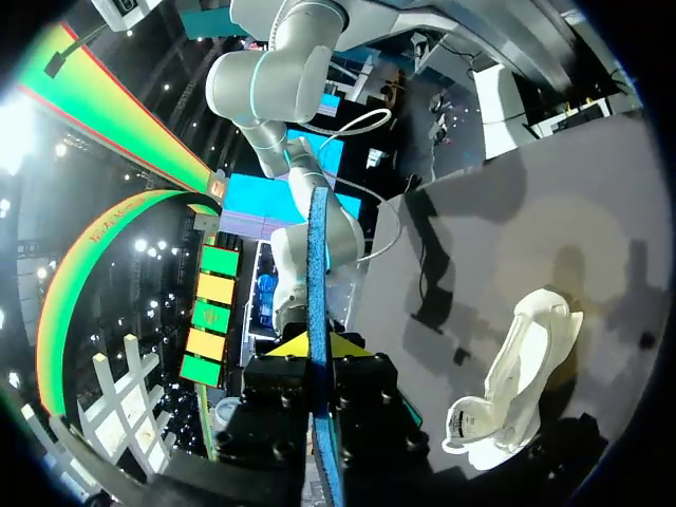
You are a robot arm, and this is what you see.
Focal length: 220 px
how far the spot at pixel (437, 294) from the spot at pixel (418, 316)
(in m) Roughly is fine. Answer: roughly 0.1 metres
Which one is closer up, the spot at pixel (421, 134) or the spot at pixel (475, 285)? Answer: the spot at pixel (475, 285)
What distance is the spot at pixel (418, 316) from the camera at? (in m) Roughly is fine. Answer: roughly 0.5 metres
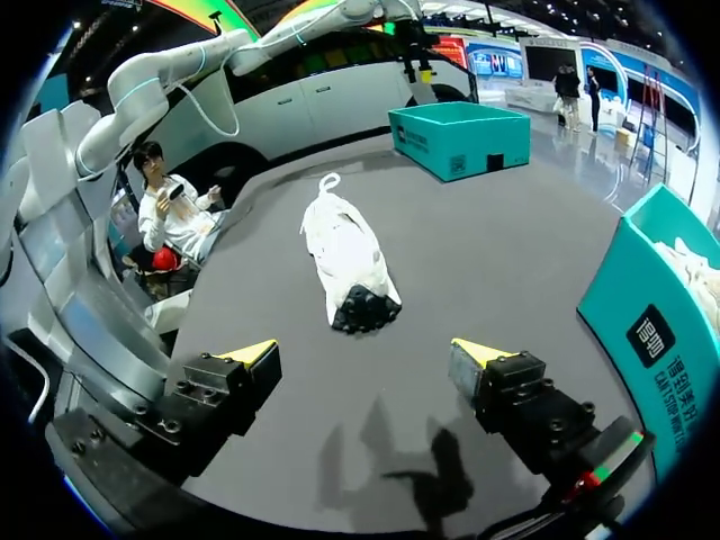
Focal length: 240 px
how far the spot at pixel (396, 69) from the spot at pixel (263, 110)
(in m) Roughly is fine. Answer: roughly 1.5 metres
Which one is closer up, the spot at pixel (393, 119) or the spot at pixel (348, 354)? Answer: the spot at pixel (348, 354)
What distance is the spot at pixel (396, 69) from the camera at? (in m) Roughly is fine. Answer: roughly 2.0 metres
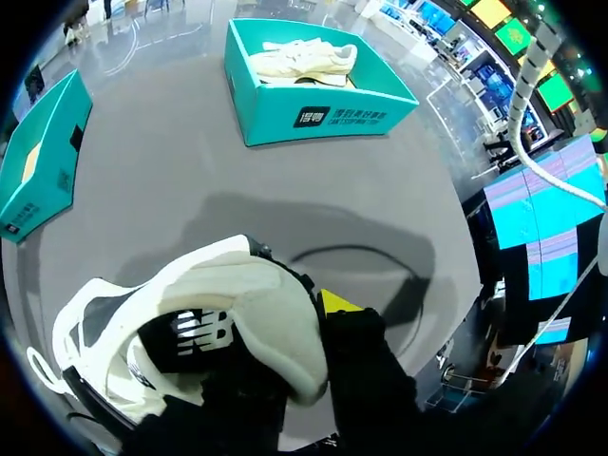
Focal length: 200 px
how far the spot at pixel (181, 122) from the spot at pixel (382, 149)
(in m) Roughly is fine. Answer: roughly 0.5 metres
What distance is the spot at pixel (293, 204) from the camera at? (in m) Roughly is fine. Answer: roughly 0.3 metres
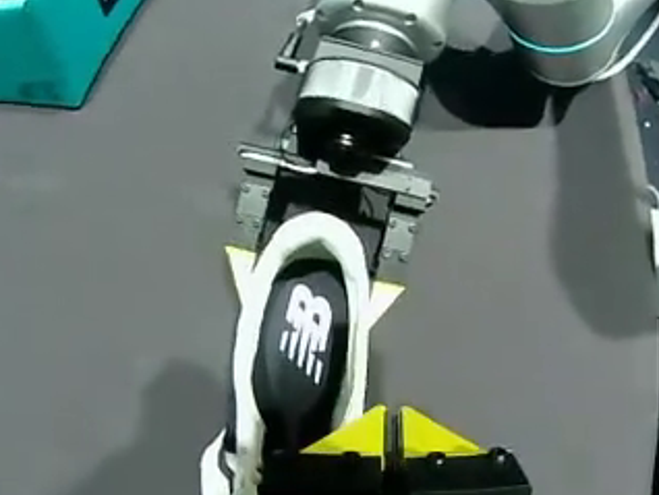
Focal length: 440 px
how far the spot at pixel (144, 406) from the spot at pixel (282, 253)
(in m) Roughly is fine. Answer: roughly 0.2 metres
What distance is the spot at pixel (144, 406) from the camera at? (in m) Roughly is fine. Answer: roughly 0.3 metres
